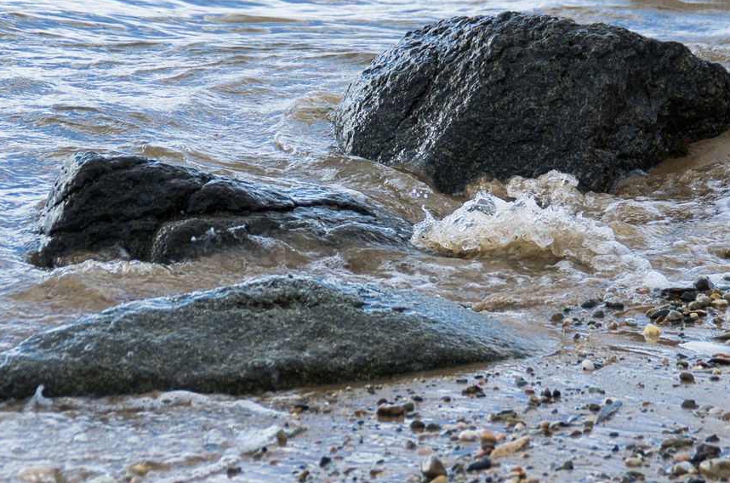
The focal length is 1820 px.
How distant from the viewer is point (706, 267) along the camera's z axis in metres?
8.46

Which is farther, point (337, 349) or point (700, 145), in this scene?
point (700, 145)

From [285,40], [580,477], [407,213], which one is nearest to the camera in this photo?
[580,477]

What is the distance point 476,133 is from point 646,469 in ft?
22.2

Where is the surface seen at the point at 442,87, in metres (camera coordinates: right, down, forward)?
(0.50, -1.00, 11.80)

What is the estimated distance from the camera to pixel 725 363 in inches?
244

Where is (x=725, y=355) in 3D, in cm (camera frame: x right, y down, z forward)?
(125, 40, 633)

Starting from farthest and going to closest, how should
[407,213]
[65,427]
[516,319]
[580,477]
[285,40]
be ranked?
[285,40] > [407,213] > [516,319] > [65,427] > [580,477]

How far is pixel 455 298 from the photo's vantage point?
26.7 feet

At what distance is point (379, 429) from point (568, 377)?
34.4 inches

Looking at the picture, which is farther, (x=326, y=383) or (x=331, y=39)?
(x=331, y=39)

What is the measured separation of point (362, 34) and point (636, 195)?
35.3ft

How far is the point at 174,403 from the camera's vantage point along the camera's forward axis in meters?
5.90

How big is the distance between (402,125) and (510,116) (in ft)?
2.91

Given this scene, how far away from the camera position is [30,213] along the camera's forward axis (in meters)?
10.1

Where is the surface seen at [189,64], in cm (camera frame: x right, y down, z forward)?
(-174, -176, 1804)

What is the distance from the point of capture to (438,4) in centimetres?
2476

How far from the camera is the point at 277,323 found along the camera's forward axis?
6655 mm

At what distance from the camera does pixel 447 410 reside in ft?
18.8

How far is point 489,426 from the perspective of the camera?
17.9 ft

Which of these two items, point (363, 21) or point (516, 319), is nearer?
point (516, 319)

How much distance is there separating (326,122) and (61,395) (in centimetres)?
831

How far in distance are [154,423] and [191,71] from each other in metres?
12.0
